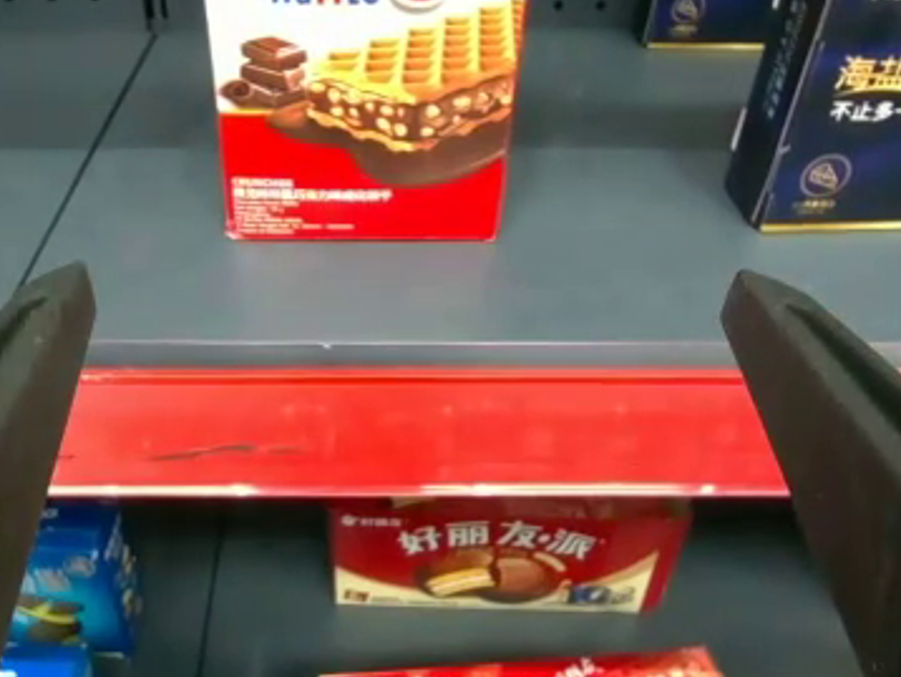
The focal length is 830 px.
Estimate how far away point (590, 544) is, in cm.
57.5
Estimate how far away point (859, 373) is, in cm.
10.0
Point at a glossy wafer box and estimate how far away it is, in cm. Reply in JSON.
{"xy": [451, 554], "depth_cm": 58.6}
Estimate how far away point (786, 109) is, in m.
0.27
